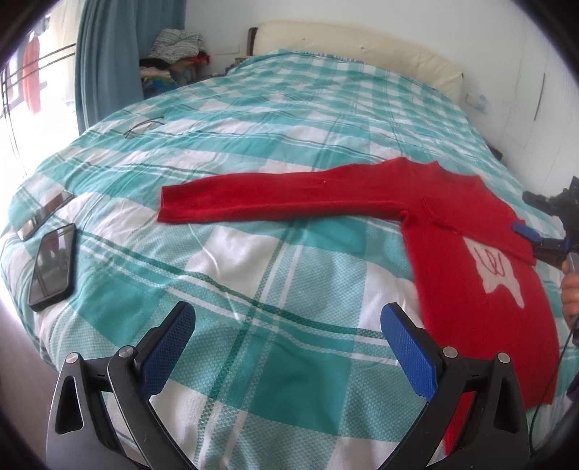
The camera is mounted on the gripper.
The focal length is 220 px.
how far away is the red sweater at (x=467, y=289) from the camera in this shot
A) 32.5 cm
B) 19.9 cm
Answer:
B) 19.9 cm
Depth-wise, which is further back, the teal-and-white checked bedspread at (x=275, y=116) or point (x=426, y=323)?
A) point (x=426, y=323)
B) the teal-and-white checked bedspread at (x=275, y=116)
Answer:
B) the teal-and-white checked bedspread at (x=275, y=116)
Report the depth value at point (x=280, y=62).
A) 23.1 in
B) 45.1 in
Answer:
B) 45.1 in
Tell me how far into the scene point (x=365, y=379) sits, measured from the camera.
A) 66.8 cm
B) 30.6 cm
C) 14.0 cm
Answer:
C) 14.0 cm
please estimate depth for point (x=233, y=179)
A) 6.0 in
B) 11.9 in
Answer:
B) 11.9 in
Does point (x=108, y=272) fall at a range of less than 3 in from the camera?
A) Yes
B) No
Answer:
B) No
